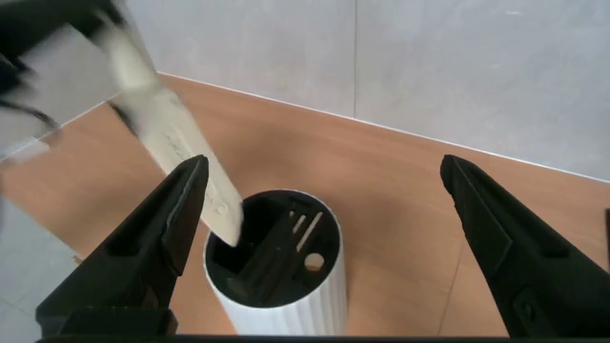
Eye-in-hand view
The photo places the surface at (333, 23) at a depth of 66.1 centimetres.
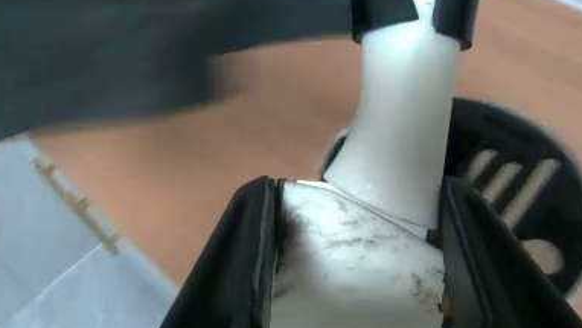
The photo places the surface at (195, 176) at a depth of 55.5 centimetres.
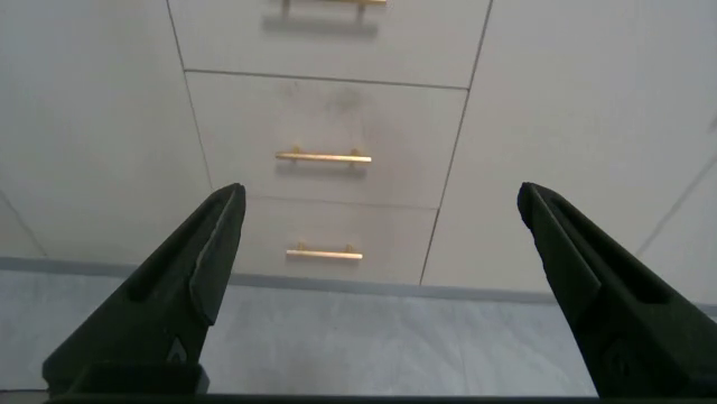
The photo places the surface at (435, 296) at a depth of 91.9 centimetres.
